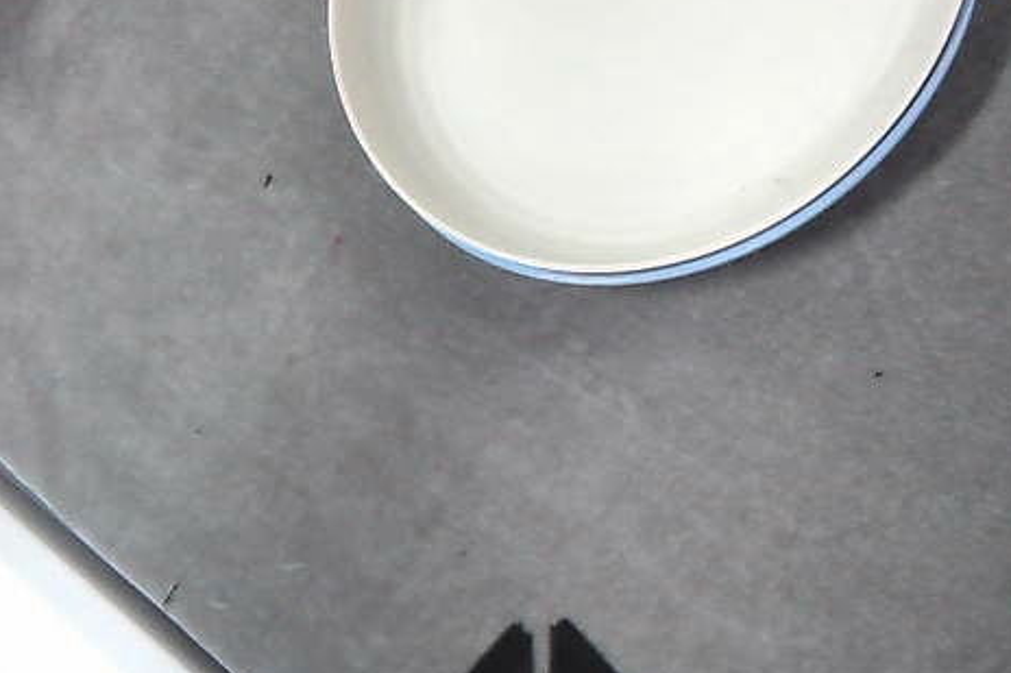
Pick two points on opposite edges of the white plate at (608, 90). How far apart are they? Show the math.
Actual size: about 18.9 cm
Opposite edges: (340, 90), (931, 90)
Size in pixels = 931 - 340 = 591 px
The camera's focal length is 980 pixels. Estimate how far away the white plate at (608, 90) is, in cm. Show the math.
Depth = focal length * actual size / size in pixels = 980 * 18.9 / 591 = 31.3 cm
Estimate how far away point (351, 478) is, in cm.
33.6
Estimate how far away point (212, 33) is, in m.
0.40
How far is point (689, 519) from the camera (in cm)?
29.3
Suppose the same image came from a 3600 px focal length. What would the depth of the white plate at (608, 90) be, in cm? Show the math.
Depth = focal length * actual size / size in pixels = 3600 * 18.9 / 591 = 115.1 cm
